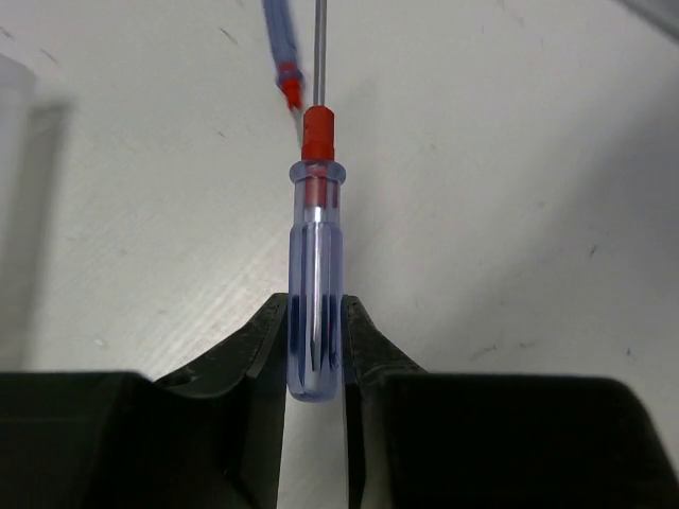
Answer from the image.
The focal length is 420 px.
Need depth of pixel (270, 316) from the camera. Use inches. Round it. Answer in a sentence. Along the camera's viewing axis, pixel (270, 316) is 5 inches out.
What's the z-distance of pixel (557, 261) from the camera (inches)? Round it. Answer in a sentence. Pixel (557, 261) has a depth from the camera of 9 inches.
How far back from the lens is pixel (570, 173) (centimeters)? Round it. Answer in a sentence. The camera sees pixel (570, 173) at a depth of 23 centimeters.
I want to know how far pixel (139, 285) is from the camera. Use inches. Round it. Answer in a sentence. The estimated depth of pixel (139, 285) from the camera is 8 inches.
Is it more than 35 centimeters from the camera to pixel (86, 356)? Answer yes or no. No.
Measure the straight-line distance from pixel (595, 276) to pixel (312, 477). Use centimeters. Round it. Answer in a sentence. Between pixel (595, 276) and pixel (312, 477), the distance is 18 centimeters.
